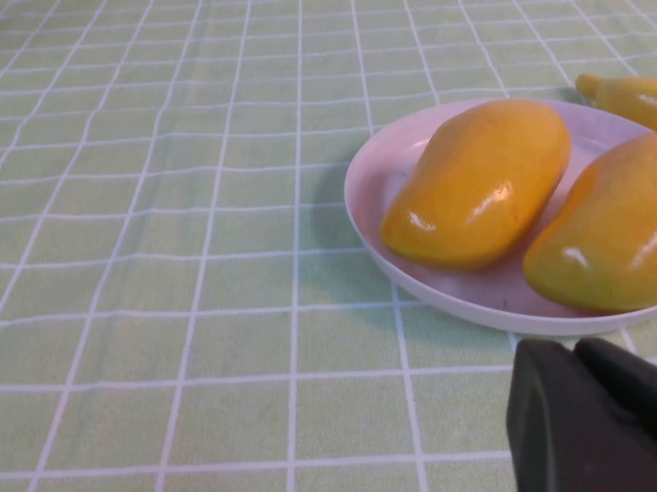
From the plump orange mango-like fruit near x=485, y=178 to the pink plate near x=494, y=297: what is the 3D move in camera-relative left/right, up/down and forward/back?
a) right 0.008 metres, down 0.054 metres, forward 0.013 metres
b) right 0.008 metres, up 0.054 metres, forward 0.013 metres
a
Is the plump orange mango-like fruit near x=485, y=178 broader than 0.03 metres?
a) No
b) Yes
b
